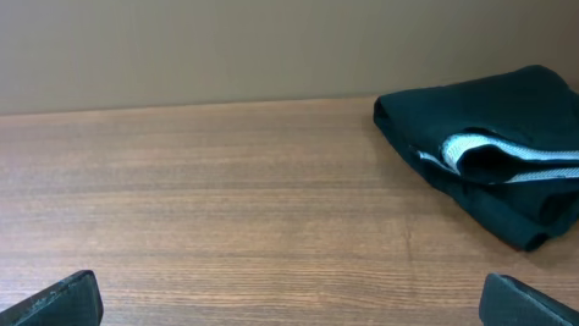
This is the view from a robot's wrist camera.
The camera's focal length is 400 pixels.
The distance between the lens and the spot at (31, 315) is 7.2cm.
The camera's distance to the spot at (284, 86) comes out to 61.8cm.
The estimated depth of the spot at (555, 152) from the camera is 35.1cm.
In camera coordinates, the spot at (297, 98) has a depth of 63.0cm.
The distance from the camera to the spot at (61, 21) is 57.9cm.
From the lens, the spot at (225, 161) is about 49.4cm away.
